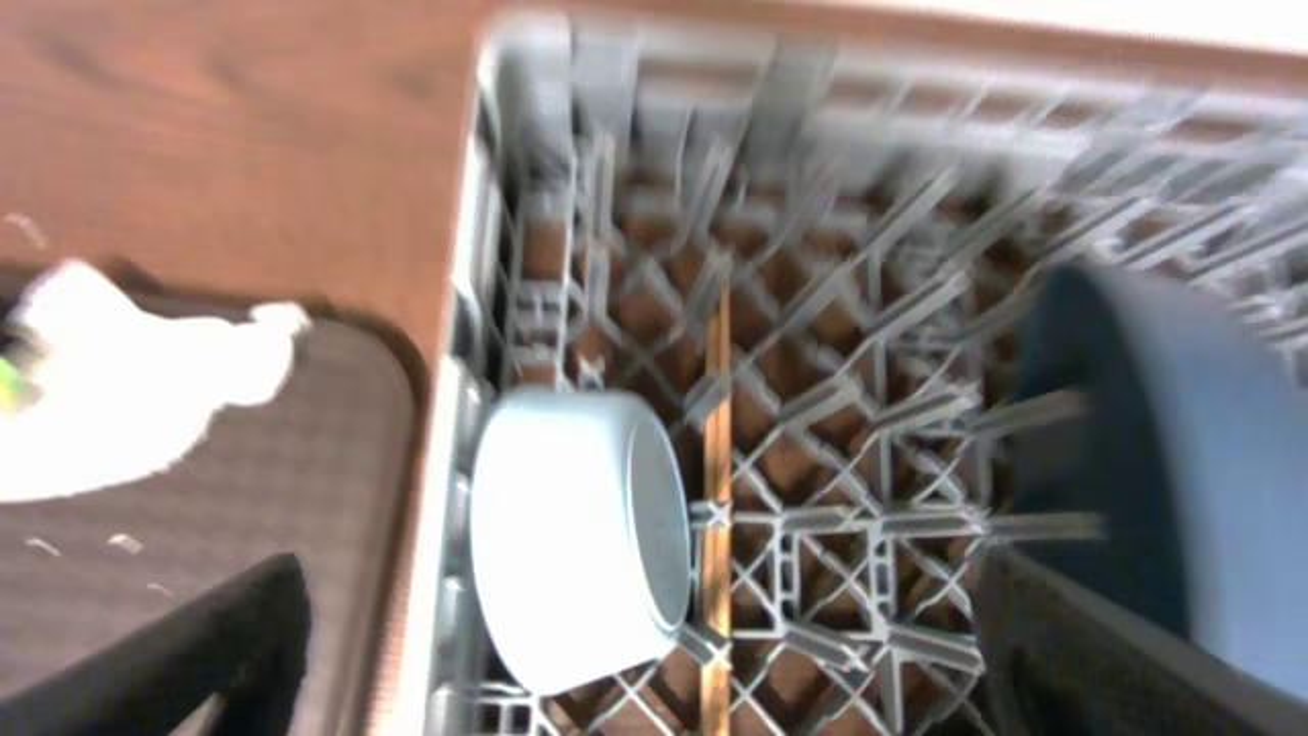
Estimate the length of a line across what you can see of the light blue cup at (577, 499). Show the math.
Real size ≈ 10.2 cm
Edges: (570, 393), (590, 681)
Size in pixels = √((590 - 570)² + (681 - 393)²) = 289 px
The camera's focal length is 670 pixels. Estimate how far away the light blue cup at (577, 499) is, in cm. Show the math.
Distance from the camera = focal length × real size / size in pixels = 670 × 10.2 / 289 = 23.6 cm
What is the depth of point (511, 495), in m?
0.222
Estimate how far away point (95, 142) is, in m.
0.372
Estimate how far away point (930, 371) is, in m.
0.364
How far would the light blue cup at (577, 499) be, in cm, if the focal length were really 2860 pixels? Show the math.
Distance from the camera = focal length × real size / size in pixels = 2860 × 10.2 / 289 = 100.9 cm
